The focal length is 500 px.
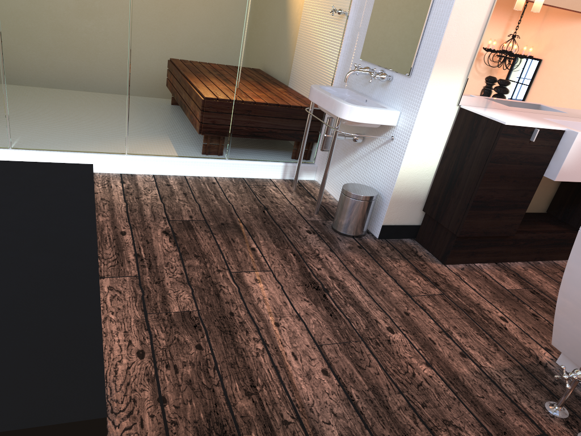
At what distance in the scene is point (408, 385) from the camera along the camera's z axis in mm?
1922

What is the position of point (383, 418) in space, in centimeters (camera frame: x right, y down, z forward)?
(32, 63, 175)

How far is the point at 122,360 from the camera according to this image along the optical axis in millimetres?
1781

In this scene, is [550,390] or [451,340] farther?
[451,340]

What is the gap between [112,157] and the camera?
10.8 feet

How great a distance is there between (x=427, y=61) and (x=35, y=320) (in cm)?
247

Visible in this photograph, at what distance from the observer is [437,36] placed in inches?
102

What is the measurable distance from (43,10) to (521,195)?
9.33ft

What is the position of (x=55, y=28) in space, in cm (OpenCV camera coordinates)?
(-134, -119, 286)

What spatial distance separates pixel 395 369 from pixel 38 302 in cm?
155

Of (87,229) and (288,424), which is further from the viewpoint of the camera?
(288,424)

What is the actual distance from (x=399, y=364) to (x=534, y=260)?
163 cm

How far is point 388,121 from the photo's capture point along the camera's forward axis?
9.40 feet

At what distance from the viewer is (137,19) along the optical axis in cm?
298

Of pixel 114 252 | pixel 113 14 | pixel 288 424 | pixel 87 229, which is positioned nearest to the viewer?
pixel 87 229

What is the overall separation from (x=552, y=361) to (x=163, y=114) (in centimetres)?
264

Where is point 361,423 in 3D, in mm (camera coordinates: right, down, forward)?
(241, 630, 1713)

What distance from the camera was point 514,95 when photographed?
9.36 feet

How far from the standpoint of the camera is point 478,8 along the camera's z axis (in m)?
2.53

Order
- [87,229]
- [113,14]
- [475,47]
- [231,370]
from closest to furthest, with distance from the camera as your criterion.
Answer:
1. [87,229]
2. [231,370]
3. [475,47]
4. [113,14]

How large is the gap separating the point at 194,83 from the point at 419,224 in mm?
1703

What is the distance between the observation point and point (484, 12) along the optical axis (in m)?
2.55

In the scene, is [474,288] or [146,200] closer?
[474,288]
